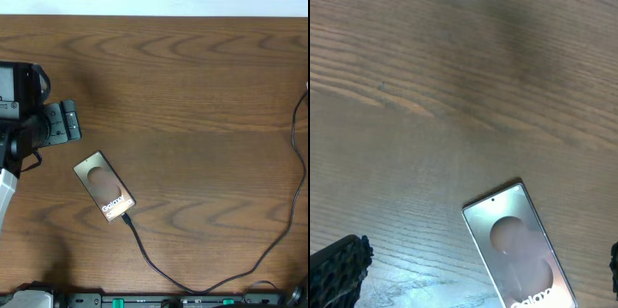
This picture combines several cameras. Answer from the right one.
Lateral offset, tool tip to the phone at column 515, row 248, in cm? 3 centimetres to the right
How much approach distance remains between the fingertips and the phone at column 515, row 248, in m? 0.18 metres
